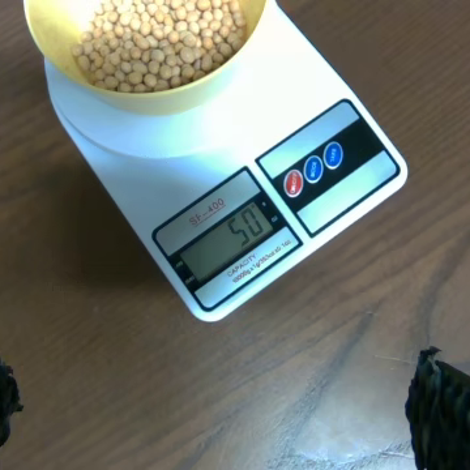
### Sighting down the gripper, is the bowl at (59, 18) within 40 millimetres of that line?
no

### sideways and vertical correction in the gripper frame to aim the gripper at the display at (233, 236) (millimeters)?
right by 10 millimetres, down by 34 millimetres

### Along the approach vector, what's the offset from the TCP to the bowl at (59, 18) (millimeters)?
168 millimetres

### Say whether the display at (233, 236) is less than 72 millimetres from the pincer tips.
no

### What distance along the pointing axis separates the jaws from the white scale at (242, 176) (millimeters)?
162 millimetres

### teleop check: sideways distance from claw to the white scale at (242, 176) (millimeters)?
right by 16 millimetres

